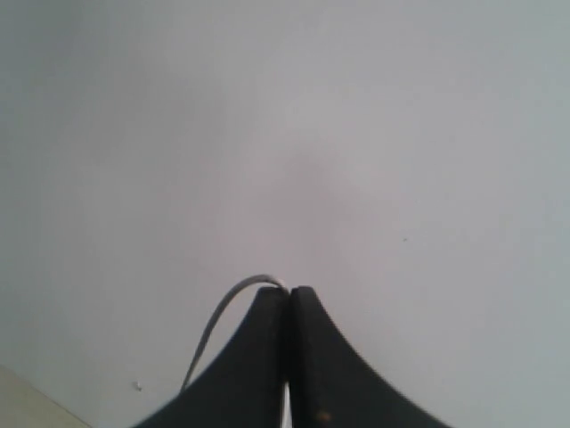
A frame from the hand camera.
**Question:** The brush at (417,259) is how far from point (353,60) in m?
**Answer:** No brush in view.

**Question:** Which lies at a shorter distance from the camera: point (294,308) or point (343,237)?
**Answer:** Point (294,308).

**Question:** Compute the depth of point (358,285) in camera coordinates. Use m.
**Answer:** 0.590 m.

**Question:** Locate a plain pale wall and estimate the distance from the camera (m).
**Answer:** (356,134), 0.572 m

